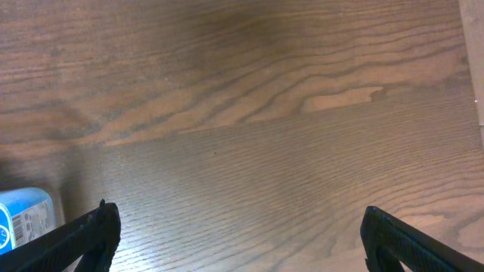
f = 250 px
Determine the left-right offset of the barcode at x=17, y=218 from the fingertips. Reply in plain English. Measured left/right from the fingertips, the barcode at x=17, y=218 sits 175 mm to the left.
Quick check: fingertips to the barcode at x=17, y=218, along the approach axis, how far? Reply in plain English. Along the tool axis, the barcode at x=17, y=218 sits beyond the tool tip by 73 mm.
